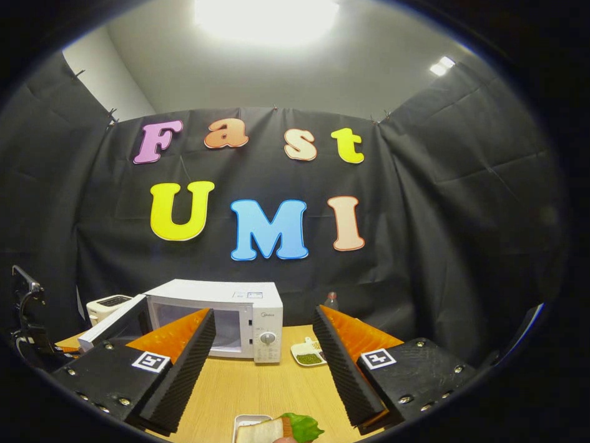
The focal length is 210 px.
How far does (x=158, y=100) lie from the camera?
1.67 metres

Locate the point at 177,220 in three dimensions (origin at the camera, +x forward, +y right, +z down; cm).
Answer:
(79.2, -53.2, -0.9)

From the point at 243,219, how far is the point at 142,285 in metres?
0.62

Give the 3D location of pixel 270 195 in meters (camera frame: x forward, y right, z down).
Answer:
(0.921, -0.115, -0.140)

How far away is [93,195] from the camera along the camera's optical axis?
26.30 inches

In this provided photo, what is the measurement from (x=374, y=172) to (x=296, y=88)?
175.0 cm

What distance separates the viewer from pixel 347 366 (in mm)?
72

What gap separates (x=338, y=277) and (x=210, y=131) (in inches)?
42.71

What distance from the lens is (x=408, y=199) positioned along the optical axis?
3.194 ft

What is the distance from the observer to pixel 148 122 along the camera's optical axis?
0.83 m

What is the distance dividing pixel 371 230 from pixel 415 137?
661 mm

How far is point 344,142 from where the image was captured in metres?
1.09

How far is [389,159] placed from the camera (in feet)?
3.57

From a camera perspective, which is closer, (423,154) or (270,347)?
(270,347)

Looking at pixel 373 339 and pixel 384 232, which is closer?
pixel 373 339

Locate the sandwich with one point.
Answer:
(276, 430)

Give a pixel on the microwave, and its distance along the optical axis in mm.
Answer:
(241,303), 474 mm

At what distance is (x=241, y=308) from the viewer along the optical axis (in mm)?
468

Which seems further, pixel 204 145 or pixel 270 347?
pixel 204 145
